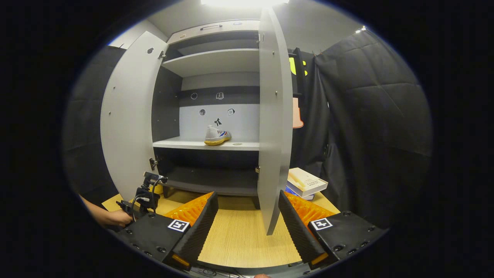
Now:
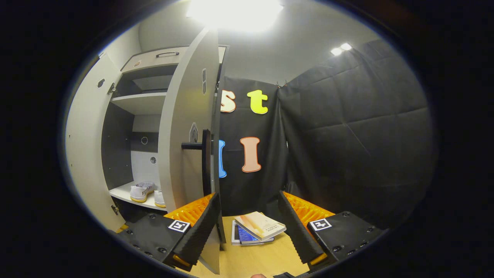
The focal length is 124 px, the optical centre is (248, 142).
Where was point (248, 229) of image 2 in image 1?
[290, 182]
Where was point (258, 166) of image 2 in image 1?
[301, 123]
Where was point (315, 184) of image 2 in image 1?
[354, 145]
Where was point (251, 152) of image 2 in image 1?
[295, 109]
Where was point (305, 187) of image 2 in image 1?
[345, 147]
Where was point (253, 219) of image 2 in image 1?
[294, 174]
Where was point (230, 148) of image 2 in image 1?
hidden
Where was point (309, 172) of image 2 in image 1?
[349, 133]
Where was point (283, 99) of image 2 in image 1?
[321, 65]
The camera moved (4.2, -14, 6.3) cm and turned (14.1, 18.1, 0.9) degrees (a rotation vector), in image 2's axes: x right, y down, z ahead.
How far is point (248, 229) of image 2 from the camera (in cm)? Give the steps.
In image 1: (290, 182)
Lens distortion: too large to triangulate
Depth ≈ 48.7 cm
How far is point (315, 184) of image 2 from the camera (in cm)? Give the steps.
In image 1: (354, 145)
Lens distortion: too large to triangulate
Depth ≈ 70.2 cm
